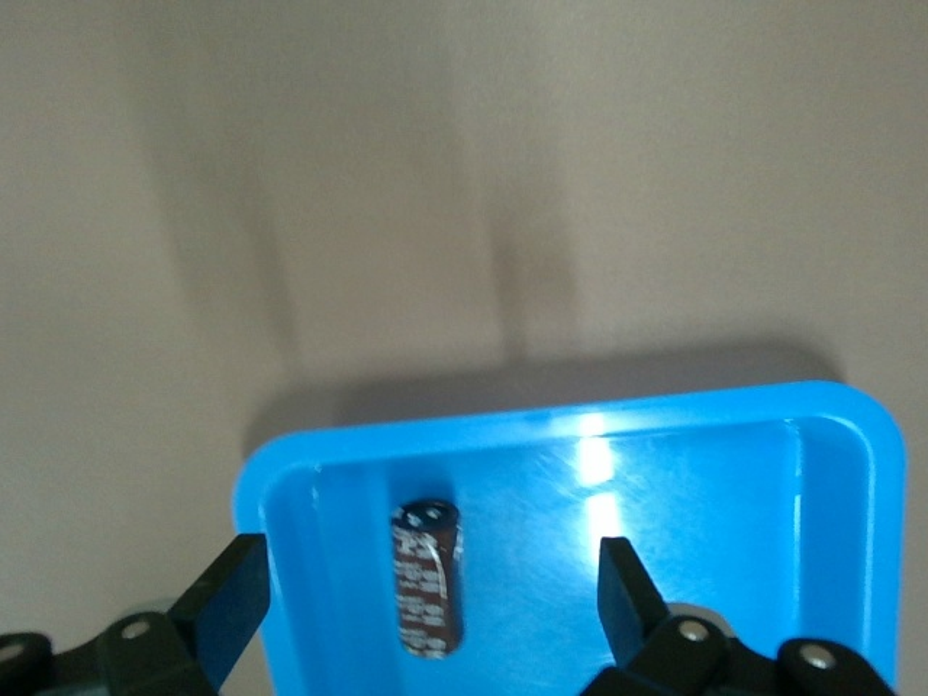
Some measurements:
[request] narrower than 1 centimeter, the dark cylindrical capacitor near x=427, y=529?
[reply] No
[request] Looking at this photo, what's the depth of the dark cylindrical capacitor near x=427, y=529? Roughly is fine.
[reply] I'd say 23 centimeters.
